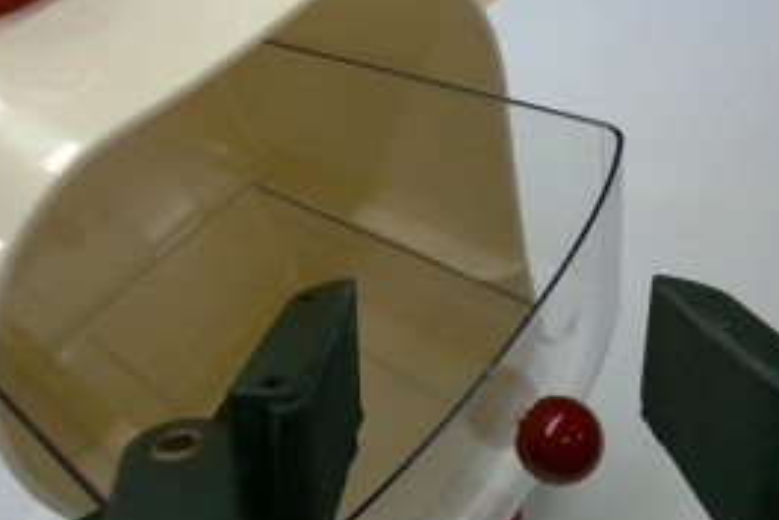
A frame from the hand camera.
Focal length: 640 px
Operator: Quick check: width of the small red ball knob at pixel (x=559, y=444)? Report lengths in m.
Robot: 0.013 m.
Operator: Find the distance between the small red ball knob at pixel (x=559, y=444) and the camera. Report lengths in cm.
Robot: 9.7 cm.
